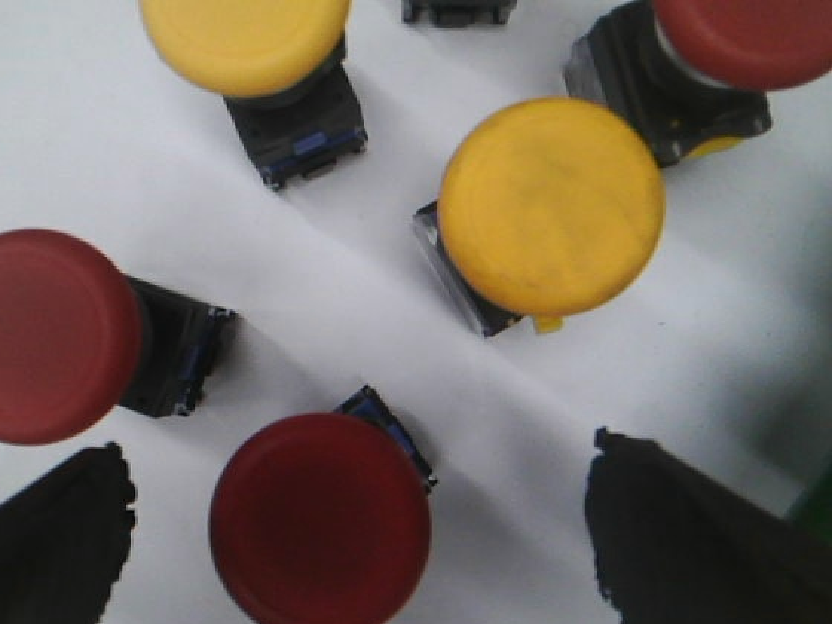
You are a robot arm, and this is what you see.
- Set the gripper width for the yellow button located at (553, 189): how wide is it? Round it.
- Approximately 4cm
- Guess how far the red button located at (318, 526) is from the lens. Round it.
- Approximately 12cm
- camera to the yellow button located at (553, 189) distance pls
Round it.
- Approximately 12cm
